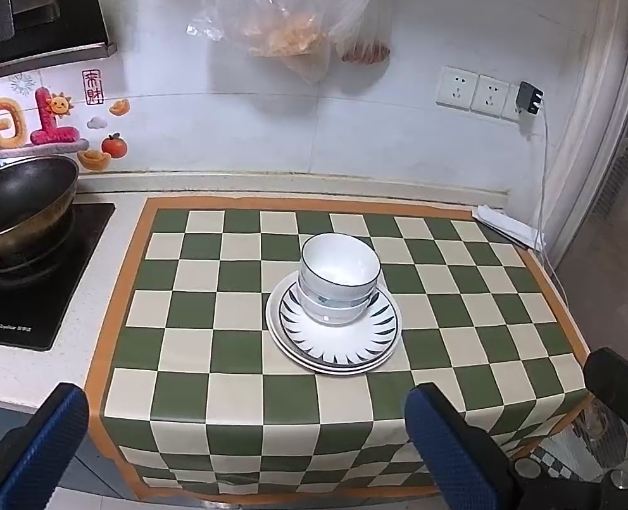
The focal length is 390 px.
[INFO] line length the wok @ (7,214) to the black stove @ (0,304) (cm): 20.7
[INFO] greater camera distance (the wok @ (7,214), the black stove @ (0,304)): wok
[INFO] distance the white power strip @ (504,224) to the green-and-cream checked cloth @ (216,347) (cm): 71.9
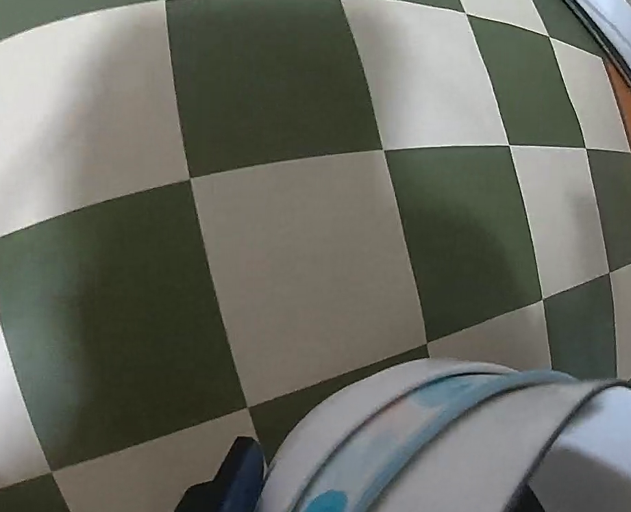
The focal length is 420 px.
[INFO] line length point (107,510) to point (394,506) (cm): 10.4
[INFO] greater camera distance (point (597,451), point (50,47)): point (50,47)
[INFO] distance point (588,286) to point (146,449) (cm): 21.1
